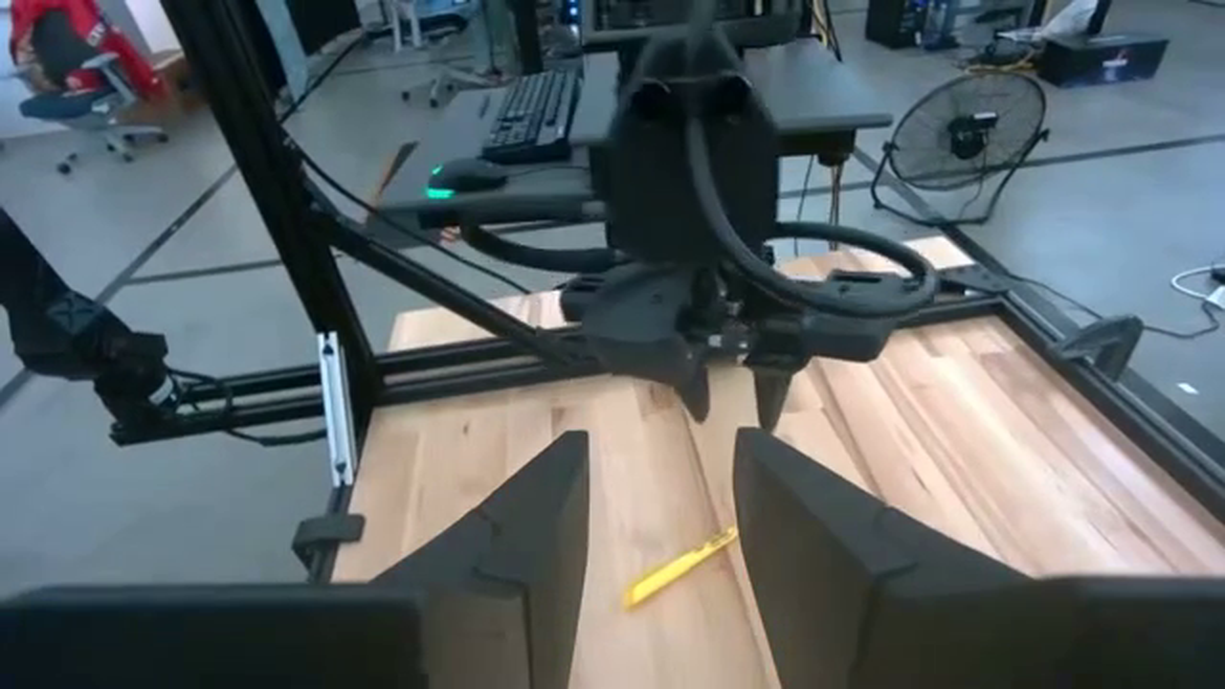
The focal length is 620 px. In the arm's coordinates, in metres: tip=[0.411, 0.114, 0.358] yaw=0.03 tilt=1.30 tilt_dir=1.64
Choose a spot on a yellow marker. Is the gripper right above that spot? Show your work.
Yellow marker: at (674, 571)
Where the gripper would land: below the image
Gap right in the image ≈ 0.003 m
Gap up in the image ≈ 0.216 m
Image right, in the arm's axes = (cos(yaw), sin(yaw)) = (cos(0.03), sin(0.03)) = (1.000, 0.030)
Image up, in the arm's axes = (-sin(yaw), cos(yaw)) = (-0.030, 1.000)
Move = gap right * image right + gap up * image up = 0.003 * (1.000, 0.030) + 0.216 * (-0.030, 1.000) = (-0.003, 0.216) m
Target = tip + move = (0.411, 0.114) + (-0.003, 0.216) = (0.408, 0.330) m
Length of the move = sqrt((-0.003)^2 + 0.216^2) = 0.216 m
Lined up (within 0.02 m)? 0.216 >= 0.02, so no
